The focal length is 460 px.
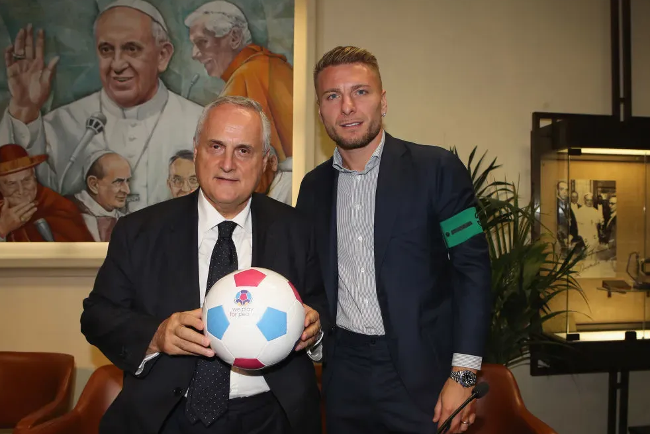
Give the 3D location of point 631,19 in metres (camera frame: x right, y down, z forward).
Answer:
(2.35, -1.52, 3.53)

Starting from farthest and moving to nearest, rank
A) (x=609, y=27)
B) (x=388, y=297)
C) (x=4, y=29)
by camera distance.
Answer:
(x=609, y=27), (x=4, y=29), (x=388, y=297)

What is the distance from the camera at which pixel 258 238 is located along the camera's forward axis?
5.39ft

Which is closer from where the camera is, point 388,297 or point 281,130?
point 388,297

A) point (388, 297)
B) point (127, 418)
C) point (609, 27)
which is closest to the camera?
point (127, 418)

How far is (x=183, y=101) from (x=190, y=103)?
45 mm

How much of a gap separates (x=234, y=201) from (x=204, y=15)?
6.47ft

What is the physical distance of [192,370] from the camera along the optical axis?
1502 millimetres

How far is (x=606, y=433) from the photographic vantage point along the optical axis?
3465mm

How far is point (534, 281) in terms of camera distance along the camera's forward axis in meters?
2.85

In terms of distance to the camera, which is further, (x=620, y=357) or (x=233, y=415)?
(x=620, y=357)

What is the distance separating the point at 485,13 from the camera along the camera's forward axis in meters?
3.37

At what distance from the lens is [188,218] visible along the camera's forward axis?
1.65 m

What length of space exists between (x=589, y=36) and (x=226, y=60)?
2.73 m

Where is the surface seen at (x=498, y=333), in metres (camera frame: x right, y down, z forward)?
(1.08, 0.72, 2.86)

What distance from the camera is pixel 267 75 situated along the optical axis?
3.08m

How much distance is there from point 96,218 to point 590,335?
3.42m

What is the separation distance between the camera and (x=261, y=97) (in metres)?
3.08

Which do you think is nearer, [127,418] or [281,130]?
[127,418]

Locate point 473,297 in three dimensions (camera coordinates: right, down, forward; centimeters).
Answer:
(57, 31, 177)

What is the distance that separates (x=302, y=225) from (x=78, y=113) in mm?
2038

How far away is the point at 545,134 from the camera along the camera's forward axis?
3.30m

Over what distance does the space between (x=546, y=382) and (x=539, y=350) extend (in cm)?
39
